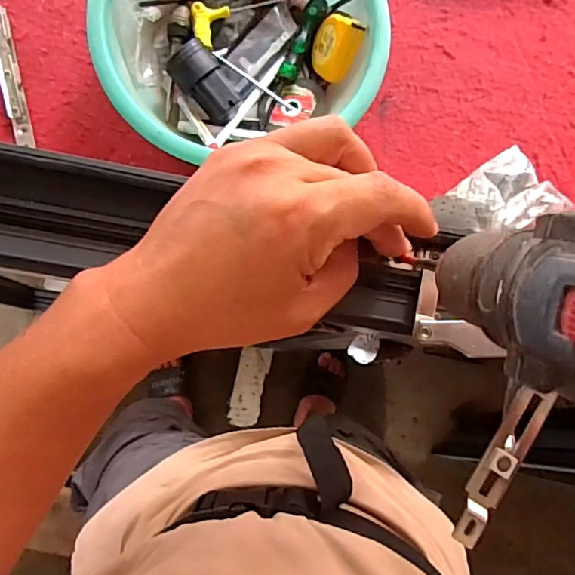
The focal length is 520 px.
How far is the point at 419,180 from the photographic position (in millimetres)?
677

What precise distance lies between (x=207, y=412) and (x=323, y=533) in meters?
1.129

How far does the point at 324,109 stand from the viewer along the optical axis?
24.79 inches

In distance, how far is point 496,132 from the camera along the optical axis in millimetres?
690

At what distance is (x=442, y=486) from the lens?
1.491 meters

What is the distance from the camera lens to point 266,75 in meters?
0.630

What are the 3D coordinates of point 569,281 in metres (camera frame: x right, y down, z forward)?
(0.074, -0.002, 0.138)

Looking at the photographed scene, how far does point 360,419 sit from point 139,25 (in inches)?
47.19

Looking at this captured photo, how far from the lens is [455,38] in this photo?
694mm

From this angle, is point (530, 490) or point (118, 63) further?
point (530, 490)

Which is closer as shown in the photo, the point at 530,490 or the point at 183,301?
the point at 183,301

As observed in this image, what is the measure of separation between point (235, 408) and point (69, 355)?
1237 mm

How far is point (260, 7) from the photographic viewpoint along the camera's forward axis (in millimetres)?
624

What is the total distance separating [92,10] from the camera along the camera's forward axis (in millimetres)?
538

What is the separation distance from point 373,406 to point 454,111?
98.9 cm

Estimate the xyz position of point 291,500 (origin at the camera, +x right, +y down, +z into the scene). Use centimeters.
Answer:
(0.3, 15.4, 37.3)

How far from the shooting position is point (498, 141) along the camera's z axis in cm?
69.0

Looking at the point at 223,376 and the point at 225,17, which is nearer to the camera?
the point at 225,17

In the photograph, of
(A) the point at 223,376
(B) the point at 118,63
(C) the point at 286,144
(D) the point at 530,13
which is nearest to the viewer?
(C) the point at 286,144

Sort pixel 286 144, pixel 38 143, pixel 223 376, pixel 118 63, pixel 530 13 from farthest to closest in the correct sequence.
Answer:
pixel 223 376 → pixel 530 13 → pixel 38 143 → pixel 118 63 → pixel 286 144

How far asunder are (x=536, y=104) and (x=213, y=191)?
629 millimetres

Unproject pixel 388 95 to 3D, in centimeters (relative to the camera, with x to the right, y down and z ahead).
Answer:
(13.1, -25.1, 67.6)

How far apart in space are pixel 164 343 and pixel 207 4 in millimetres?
540
